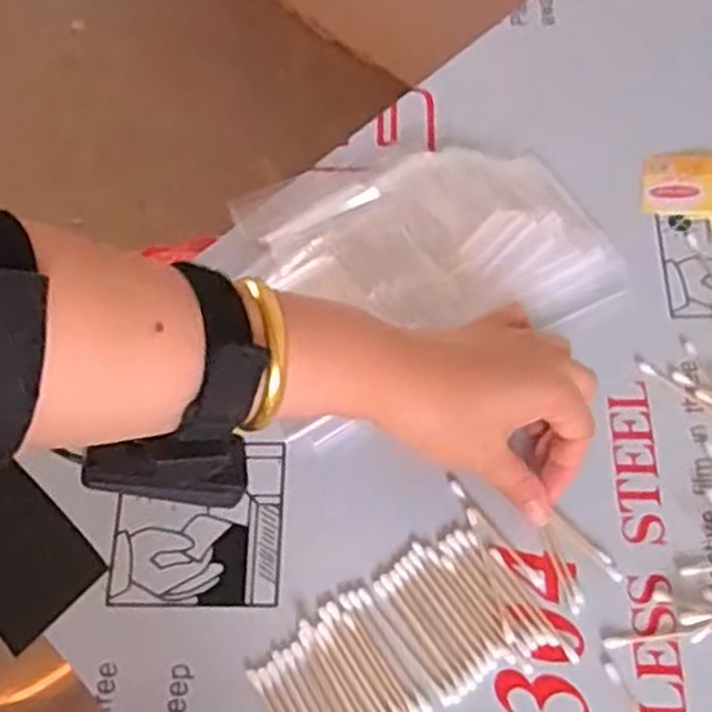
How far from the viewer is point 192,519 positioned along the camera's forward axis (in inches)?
18.26

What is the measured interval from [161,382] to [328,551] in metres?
0.168

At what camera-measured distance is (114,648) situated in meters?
0.435

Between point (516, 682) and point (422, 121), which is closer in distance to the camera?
point (516, 682)

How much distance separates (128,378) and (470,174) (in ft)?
0.999

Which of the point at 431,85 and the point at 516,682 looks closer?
the point at 516,682

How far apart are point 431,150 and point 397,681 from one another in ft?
1.095

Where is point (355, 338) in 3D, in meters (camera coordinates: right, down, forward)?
(0.000, -0.007, 0.384)

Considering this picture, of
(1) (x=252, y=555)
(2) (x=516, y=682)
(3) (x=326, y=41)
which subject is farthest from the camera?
(3) (x=326, y=41)

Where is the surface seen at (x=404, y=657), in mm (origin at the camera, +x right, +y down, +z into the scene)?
(24, 150, 421)

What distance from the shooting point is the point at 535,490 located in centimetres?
44.2

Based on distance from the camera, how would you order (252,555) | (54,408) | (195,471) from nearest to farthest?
(54,408) < (195,471) < (252,555)

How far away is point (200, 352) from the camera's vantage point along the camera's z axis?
13.03 inches

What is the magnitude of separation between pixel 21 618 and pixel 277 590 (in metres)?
0.135

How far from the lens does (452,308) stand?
505mm

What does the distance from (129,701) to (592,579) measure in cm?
24.2

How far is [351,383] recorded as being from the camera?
381mm

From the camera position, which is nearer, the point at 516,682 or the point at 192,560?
the point at 516,682

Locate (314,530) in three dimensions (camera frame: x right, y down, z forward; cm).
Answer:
(-2.3, 9.3, 45.9)

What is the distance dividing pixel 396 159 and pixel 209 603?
0.302 meters

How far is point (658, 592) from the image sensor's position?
431mm

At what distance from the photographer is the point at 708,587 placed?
1.409 feet

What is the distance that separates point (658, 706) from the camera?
406 mm
